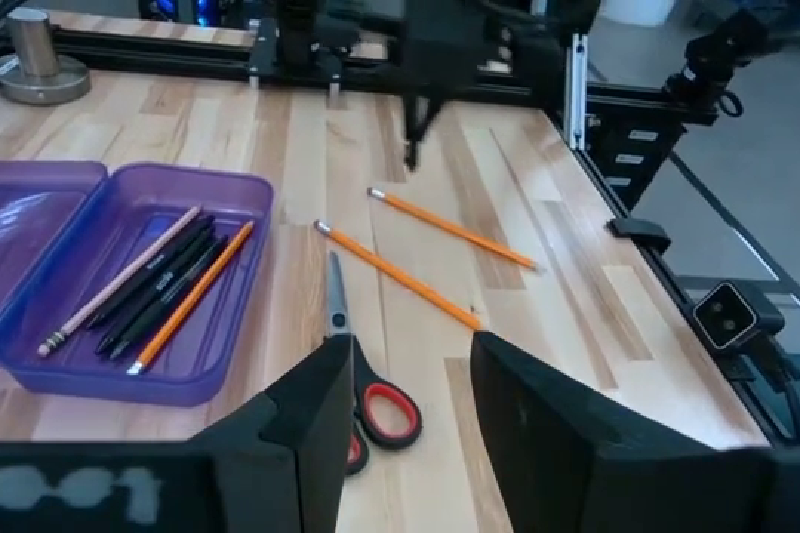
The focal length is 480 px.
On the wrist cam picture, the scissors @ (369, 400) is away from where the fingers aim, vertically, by 5.3 inches down.
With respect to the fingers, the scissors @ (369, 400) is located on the left.
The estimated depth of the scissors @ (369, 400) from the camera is 12.6 inches.
